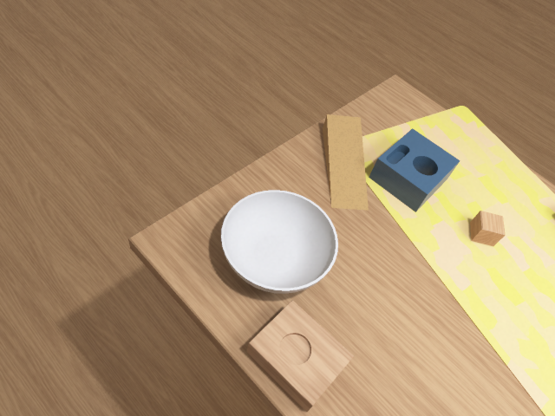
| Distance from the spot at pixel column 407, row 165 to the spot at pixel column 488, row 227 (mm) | 138 |
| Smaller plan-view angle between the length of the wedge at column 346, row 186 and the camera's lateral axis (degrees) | 89 |
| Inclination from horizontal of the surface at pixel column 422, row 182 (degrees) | 0 |
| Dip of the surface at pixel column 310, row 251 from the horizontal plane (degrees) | 32 |
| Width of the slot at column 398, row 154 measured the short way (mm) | 18 |
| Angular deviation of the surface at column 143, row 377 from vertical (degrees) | 90 |
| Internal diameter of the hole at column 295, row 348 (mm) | 35 |
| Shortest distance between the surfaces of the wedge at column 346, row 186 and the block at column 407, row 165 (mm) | 8 |
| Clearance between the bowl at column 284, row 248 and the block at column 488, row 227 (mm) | 211 |
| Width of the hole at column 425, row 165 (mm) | 37 |
